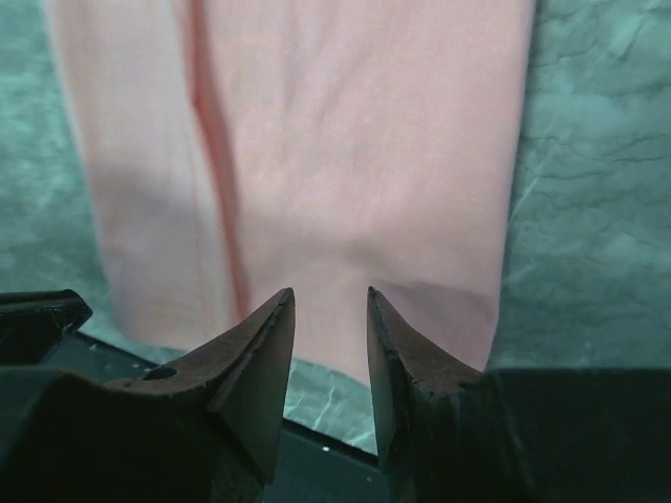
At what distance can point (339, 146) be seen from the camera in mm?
165

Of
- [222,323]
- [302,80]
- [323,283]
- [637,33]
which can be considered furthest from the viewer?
[222,323]

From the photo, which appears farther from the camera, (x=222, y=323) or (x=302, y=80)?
(x=222, y=323)

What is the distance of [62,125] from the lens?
0.758 feet

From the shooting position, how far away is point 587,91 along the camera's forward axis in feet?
0.412

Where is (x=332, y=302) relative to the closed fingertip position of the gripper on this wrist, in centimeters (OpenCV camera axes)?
(0.0, 0.6, 4.1)

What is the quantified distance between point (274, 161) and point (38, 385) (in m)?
0.155

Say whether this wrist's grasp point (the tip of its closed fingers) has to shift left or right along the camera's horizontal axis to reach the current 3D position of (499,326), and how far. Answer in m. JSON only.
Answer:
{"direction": "right", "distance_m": 0.066}

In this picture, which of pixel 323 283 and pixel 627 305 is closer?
pixel 627 305

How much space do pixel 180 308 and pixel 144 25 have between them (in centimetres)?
14.2

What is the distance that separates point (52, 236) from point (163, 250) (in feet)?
0.341

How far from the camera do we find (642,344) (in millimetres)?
141

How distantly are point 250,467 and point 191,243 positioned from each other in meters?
0.150

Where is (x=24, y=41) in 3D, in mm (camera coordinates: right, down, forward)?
(-174, -113, 222)

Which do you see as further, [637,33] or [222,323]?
[222,323]

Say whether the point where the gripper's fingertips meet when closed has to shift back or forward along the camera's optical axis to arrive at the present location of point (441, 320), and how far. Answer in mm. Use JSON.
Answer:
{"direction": "forward", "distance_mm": 20}

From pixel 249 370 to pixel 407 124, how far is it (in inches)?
4.18

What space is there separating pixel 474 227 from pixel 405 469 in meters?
0.102

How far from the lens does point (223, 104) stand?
0.595ft

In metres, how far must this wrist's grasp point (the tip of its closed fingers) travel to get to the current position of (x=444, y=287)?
0.048

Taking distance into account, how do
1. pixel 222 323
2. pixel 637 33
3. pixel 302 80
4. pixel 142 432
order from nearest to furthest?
1. pixel 142 432
2. pixel 637 33
3. pixel 302 80
4. pixel 222 323

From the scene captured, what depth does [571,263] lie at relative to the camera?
143 mm

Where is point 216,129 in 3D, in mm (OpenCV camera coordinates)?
(-58, -55, 187)

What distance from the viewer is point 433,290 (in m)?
0.167

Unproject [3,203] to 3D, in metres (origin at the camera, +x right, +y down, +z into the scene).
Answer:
(-0.235, -0.031, 0.282)

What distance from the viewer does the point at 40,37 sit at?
0.216 meters

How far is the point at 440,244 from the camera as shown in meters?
0.160
